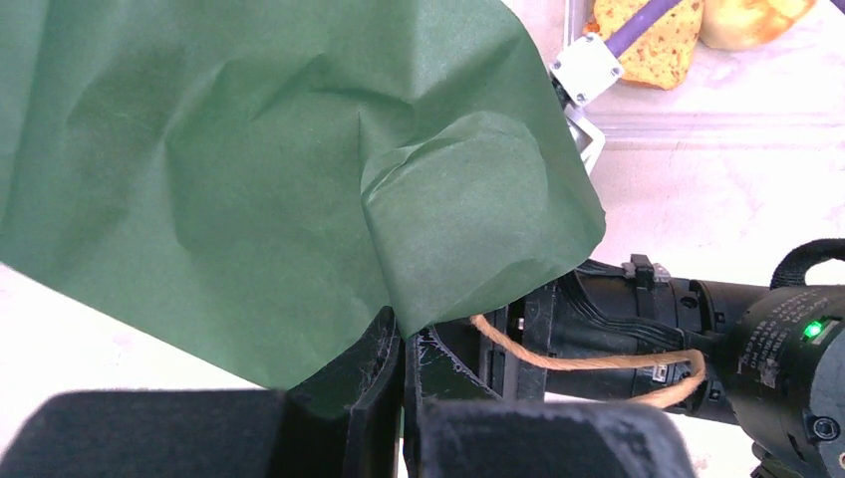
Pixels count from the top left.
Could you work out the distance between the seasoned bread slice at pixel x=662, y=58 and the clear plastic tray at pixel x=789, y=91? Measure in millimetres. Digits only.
124

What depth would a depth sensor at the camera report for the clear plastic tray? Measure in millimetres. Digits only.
323

